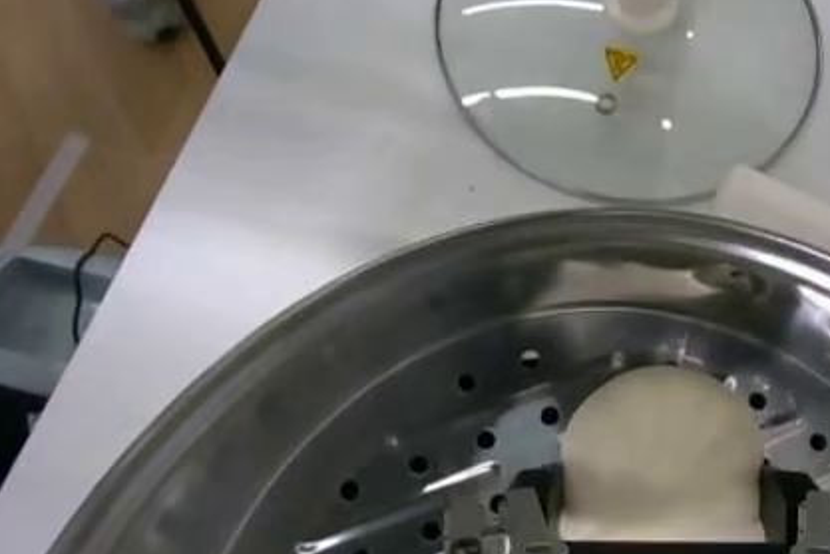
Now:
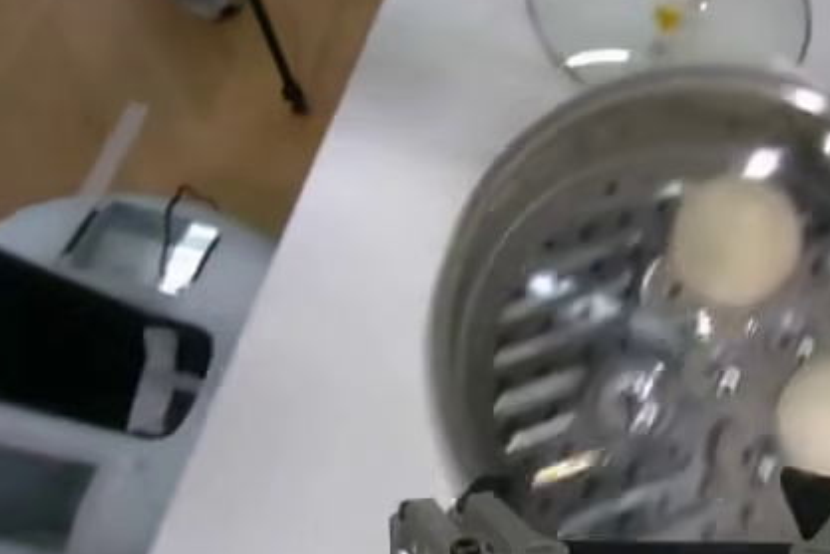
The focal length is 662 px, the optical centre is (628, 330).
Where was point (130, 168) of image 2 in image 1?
[66, 206]
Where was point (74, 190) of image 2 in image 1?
out of view
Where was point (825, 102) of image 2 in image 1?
[821, 264]
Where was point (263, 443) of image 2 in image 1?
out of view
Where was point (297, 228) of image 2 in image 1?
[84, 368]
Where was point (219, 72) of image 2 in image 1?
[171, 98]
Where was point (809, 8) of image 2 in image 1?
[817, 43]
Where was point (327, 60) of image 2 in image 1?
hidden
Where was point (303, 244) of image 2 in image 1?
[90, 392]
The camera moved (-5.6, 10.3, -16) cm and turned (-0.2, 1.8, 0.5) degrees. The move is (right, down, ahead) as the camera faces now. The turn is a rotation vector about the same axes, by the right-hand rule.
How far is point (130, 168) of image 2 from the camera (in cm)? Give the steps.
In image 1: (66, 206)
Lens distortion: small
With the camera's turn undone = (66, 206) rotated by (0.2, -1.8, -0.5) degrees = (28, 205)
Shift in x = 28 - 130 = -102 px
Pixels from centre = 28 - 628 = -600 px
Depth = (focal length · move right - pixels from centre · move ahead) / shift = (662 · (-5.6) - (-600) · (-16)) / (-102) = (-3707.2 - 9600) / (-102) = -13307.2 / (-102) = 130.5 cm
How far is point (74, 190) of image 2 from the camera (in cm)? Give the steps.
In image 1: out of view, so can't triangulate
Depth ≈ 126.9 cm
